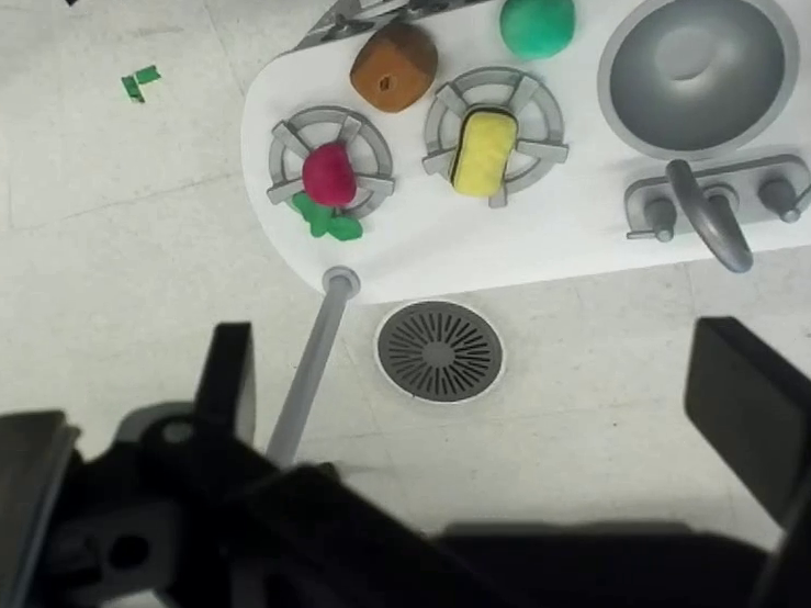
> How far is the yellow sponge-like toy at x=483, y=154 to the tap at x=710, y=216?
21.4 centimetres
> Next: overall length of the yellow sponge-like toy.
Best guess, 8.3 centimetres.
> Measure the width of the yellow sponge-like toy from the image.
Best guess: 5.1 centimetres.
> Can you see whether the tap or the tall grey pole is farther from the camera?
The farther one is the tall grey pole.
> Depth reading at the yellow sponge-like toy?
Estimated at 75.8 centimetres.
